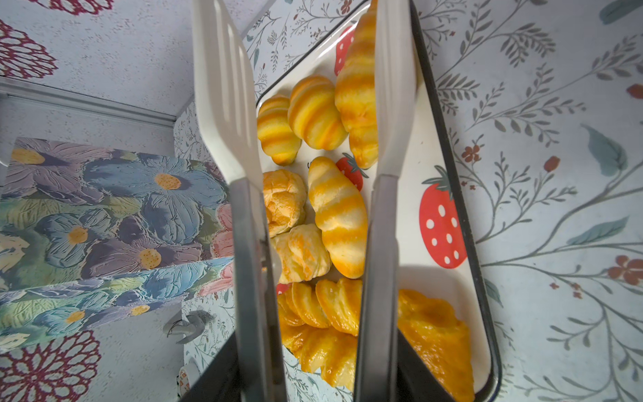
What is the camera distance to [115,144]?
2.119 ft

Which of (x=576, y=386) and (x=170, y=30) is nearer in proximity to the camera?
(x=576, y=386)

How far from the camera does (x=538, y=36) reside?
0.528 feet

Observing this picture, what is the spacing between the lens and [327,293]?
0.811 feet

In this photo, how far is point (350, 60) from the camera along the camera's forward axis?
0.205 meters

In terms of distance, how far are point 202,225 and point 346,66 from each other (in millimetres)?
291

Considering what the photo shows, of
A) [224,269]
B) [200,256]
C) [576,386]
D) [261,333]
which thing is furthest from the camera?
[224,269]

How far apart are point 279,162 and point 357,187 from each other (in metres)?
0.121

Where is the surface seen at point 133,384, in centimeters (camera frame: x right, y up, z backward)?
(-50.0, -45.8, -61.7)

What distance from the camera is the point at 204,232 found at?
1.129 ft

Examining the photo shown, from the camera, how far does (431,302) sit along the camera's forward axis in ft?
0.610

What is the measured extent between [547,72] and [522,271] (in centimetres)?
13.2

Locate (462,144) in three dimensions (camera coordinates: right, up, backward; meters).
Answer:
(0.118, 0.044, -0.193)

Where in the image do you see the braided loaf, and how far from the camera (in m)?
(429, 329), 0.170 m

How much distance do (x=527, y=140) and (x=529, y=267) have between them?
0.085 metres

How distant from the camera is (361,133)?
0.698 feet

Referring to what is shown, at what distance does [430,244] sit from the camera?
8.19 inches

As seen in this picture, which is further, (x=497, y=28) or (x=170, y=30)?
(x=170, y=30)
